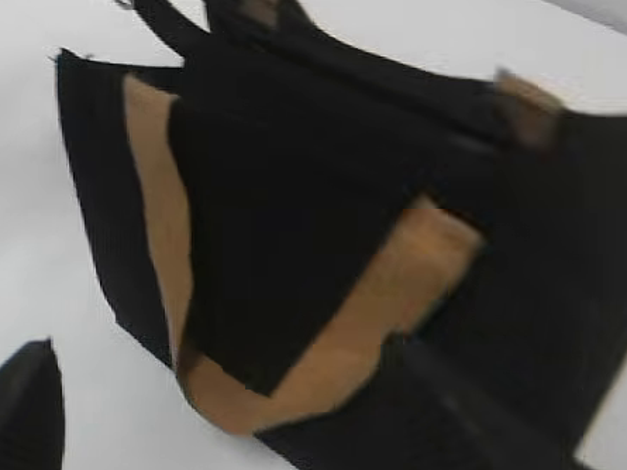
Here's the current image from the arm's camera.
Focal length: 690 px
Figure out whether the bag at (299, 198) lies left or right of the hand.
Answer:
right
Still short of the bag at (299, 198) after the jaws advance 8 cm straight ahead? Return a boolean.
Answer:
true
